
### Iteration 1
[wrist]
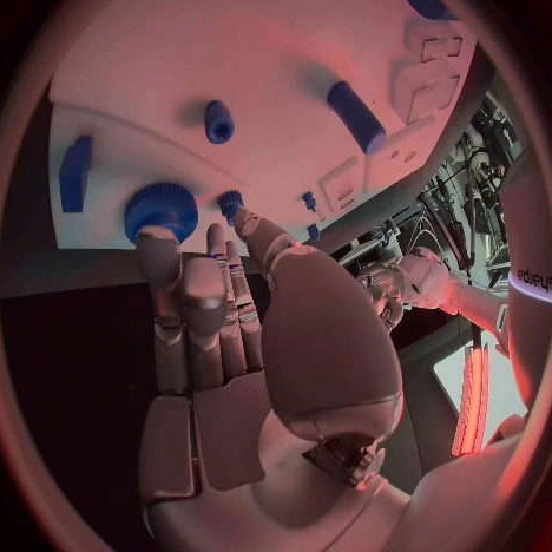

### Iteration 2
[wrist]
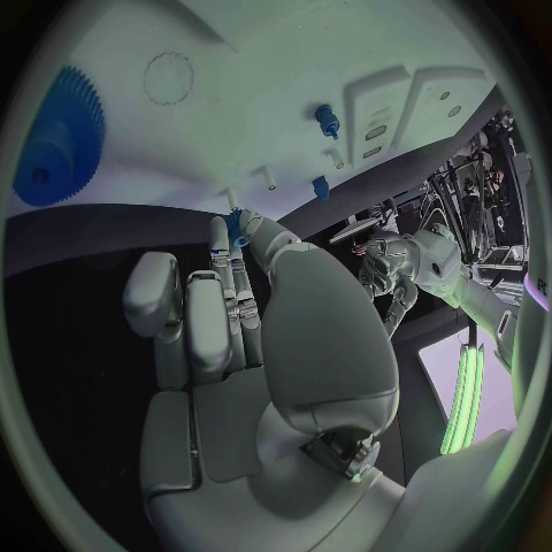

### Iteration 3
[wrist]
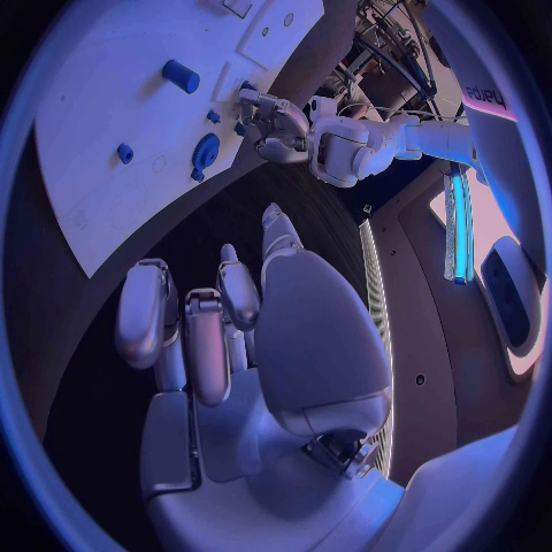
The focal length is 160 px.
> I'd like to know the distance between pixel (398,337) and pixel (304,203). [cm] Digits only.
142.6
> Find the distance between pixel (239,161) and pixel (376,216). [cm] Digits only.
298.6
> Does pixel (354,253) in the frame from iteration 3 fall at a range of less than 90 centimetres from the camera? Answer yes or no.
No
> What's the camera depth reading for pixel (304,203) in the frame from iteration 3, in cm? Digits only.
148.1
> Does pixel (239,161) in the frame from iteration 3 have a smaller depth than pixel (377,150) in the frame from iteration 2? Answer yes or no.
No
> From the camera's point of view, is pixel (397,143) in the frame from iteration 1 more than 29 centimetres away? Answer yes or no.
No
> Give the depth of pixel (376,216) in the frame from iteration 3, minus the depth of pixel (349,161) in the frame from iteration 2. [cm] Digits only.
230.6
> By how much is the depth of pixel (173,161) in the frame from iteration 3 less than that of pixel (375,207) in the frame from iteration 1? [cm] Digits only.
17.2
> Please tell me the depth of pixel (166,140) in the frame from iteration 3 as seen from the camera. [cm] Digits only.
14.5
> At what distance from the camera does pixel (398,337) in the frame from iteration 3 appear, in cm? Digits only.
115.3
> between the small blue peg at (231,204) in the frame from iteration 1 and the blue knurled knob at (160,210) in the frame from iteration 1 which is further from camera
small blue peg
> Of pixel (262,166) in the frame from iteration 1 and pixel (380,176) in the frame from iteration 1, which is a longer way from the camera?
pixel (380,176) in the frame from iteration 1
